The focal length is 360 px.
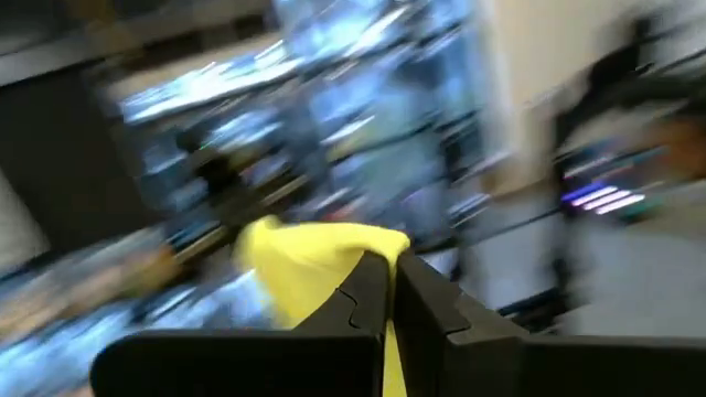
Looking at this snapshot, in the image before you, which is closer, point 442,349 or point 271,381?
point 271,381

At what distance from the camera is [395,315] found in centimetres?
9.2

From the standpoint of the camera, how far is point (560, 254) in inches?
33.97

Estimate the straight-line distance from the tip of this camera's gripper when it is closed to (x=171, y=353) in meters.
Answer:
0.080

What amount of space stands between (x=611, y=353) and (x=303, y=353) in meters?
0.030

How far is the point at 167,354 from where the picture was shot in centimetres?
3.5

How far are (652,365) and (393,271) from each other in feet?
0.193

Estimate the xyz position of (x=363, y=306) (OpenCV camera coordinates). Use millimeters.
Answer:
(1, 19, 67)

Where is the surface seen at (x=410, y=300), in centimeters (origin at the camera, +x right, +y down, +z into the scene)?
(1.2, 2.1, 7.8)

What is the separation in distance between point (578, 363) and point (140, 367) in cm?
4.3

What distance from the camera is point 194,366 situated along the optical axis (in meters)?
0.035

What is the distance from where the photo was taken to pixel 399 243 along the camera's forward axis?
103 mm

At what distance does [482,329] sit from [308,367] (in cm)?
3.5

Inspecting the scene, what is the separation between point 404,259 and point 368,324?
3.5cm

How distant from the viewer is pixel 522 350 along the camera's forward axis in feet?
0.119

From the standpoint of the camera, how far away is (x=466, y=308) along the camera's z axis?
0.218ft

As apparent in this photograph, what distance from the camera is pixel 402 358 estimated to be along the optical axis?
0.286ft

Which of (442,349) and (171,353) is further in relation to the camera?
(442,349)

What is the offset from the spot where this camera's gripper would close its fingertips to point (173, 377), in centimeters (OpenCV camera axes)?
(-2.8, -0.1, -7.4)

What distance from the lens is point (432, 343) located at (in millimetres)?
64

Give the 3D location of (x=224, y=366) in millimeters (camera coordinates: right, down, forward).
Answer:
(-13, 16, 35)
